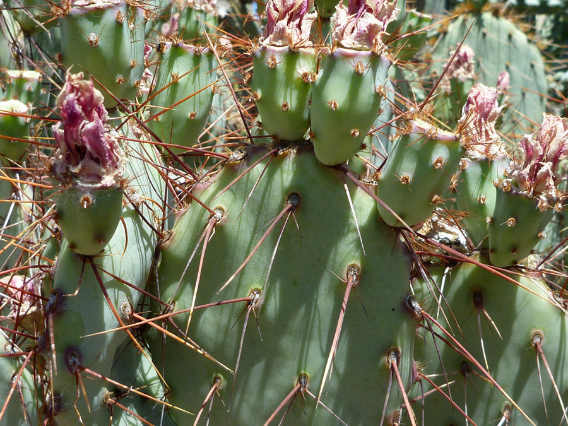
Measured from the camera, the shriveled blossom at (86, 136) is 29.5 cm away.
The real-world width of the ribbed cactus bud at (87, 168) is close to 2.4 cm.
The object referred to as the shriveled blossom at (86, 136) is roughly 3.9 cm long.
